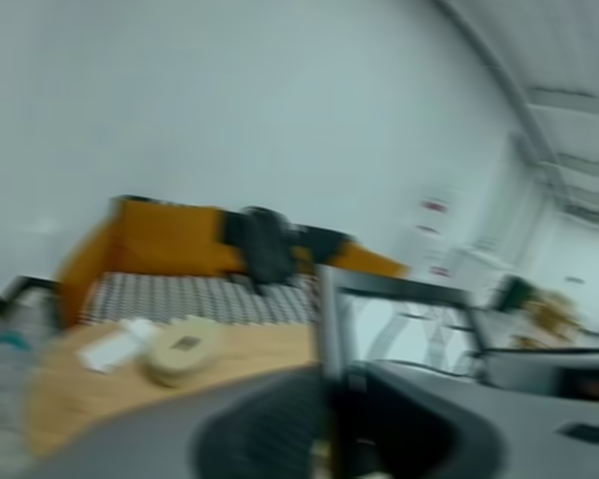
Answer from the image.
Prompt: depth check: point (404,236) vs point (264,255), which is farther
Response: Point (404,236) is the more distant one.

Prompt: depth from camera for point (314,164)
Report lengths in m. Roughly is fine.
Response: Approximately 1.5 m.

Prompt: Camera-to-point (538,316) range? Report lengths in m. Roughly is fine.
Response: It's roughly 2.9 m from the lens.

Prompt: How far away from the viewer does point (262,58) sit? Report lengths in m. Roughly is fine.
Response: It's about 1.1 m away.

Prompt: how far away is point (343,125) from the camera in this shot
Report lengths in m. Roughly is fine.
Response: Maybe 1.5 m.

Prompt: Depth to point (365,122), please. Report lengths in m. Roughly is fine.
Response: Estimated at 1.5 m.

